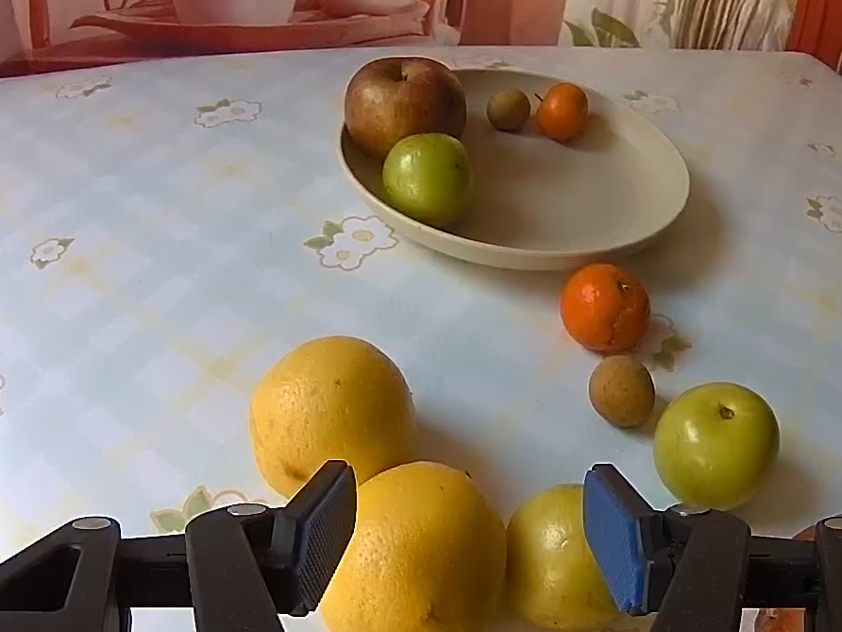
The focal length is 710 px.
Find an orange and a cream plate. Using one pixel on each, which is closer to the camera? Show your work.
Orange: pixel (602, 304), depth ≈ 29.3 cm
Cream plate: pixel (550, 206), depth ≈ 38.2 cm
Depths: 29.3 < 38.2
Answer: orange
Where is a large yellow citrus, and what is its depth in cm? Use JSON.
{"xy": [419, 581], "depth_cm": 17.3}
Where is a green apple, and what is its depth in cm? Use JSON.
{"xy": [717, 432], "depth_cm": 23.4}
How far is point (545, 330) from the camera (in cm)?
31.8
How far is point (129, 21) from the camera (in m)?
0.577
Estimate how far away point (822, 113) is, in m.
0.543
